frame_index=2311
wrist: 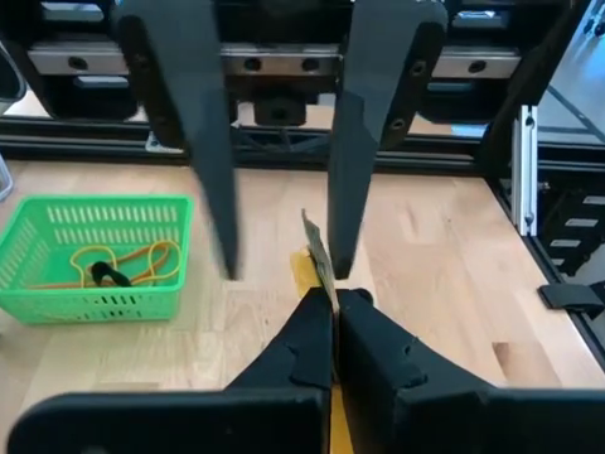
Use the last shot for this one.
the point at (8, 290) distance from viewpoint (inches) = 11.4
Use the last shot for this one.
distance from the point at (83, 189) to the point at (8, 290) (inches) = 7.8
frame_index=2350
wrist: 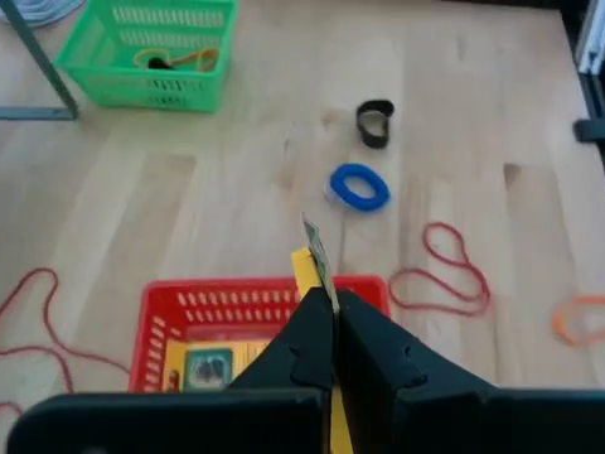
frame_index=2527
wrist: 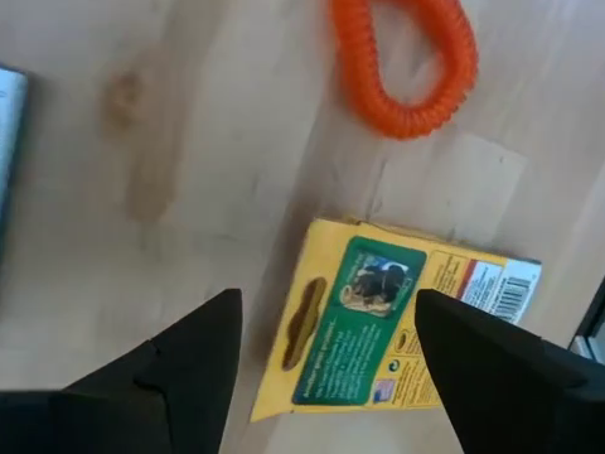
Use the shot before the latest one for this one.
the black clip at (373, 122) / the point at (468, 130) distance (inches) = 3.6
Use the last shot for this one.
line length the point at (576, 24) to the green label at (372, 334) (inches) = 5.3
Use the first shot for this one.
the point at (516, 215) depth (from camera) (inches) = 19.2
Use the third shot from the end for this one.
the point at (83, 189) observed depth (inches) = 18.3
